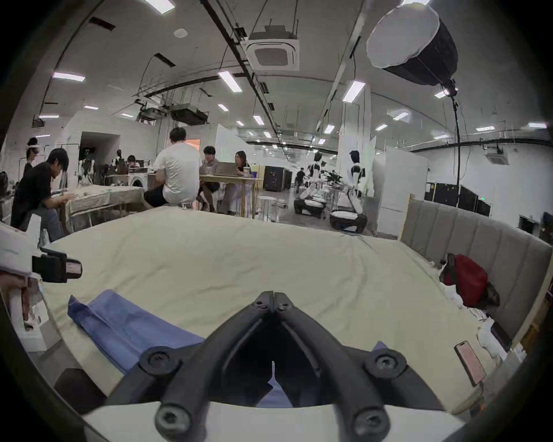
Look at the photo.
From this vantage point, how far off is point <216, 169> (centimetres)?
220.0

Depth reading at point <154, 260> (centimetres)?
45.8

Checking: how far is point <227, 295> from my camera right now (centimetres)?
38.4

Point <215, 112> and point <144, 293>: which one is nearer to the camera?
point <144, 293>

How far off is point <216, 169> from point <215, 112> (centimetres)?
671.9

Estimate the distance between the camera and point <363, 327>. I need it in centimetres.
30.9

